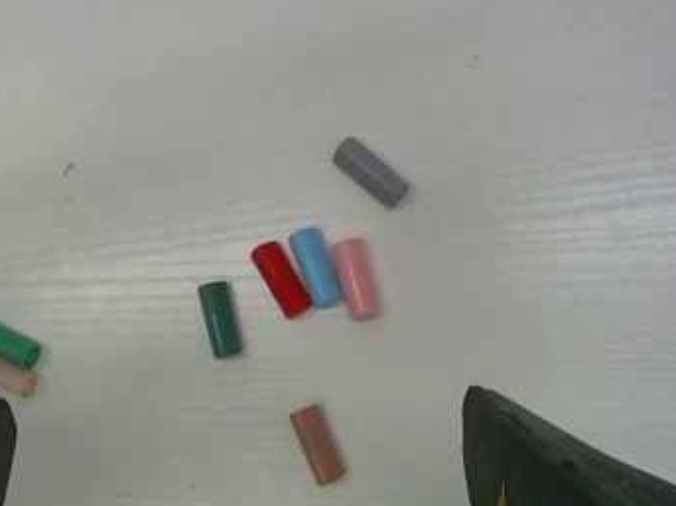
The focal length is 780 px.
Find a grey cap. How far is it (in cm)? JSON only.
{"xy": [371, 170], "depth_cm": 29.8}
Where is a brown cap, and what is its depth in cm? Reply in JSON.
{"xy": [316, 443], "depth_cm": 30.1}
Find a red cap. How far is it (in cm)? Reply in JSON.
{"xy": [278, 278], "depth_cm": 30.7}
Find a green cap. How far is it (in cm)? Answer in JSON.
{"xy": [221, 321], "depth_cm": 31.4}
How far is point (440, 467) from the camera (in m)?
0.295
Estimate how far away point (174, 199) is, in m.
0.330
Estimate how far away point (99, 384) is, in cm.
33.6
